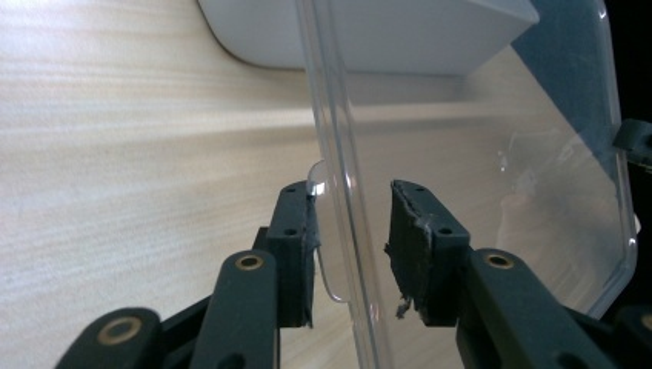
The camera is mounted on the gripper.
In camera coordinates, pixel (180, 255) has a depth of 5 in.
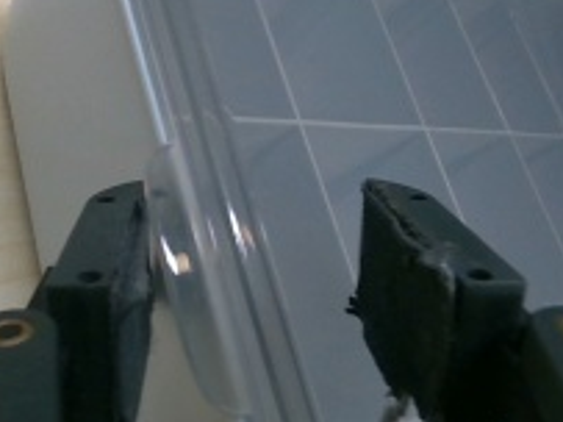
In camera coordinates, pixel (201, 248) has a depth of 3 in.
